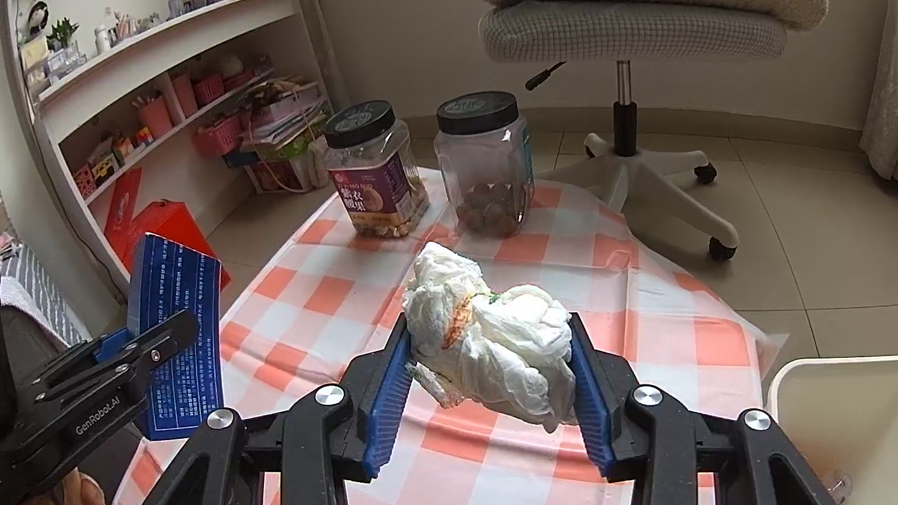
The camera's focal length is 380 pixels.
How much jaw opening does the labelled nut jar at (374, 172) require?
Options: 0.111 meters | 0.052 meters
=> 0.111 meters
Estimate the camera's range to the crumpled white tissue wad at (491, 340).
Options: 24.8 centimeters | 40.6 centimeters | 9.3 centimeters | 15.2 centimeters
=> 9.3 centimeters
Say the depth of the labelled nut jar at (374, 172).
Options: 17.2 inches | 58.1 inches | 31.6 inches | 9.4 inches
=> 17.2 inches
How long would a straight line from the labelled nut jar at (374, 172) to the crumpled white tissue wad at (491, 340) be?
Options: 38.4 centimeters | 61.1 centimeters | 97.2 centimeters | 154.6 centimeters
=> 38.4 centimeters
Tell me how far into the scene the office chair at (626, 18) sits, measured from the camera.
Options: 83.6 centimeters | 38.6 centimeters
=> 38.6 centimeters
